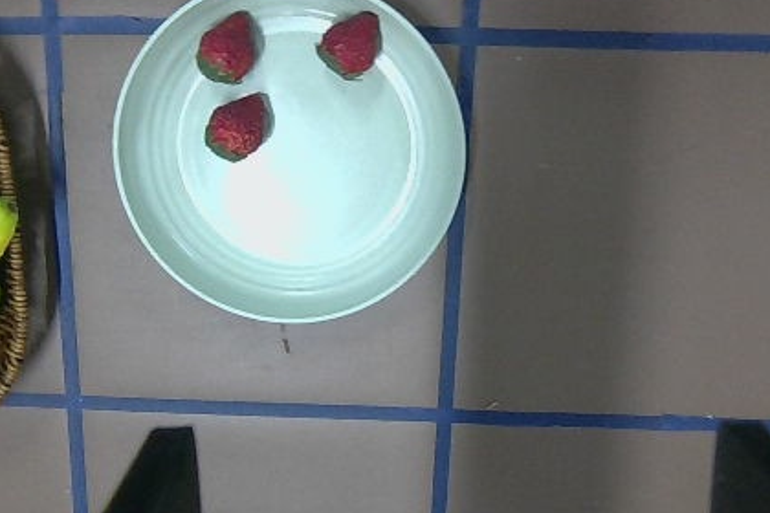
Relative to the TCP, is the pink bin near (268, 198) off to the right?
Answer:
not visible
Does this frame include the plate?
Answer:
yes
